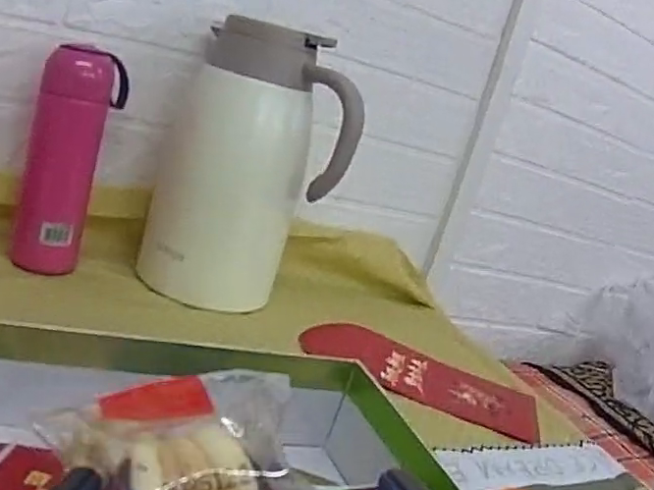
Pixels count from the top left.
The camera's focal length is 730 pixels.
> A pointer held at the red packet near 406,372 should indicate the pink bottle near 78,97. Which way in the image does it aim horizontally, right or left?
Left.
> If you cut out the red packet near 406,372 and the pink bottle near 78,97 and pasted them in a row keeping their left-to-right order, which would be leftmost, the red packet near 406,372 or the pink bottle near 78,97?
The pink bottle.
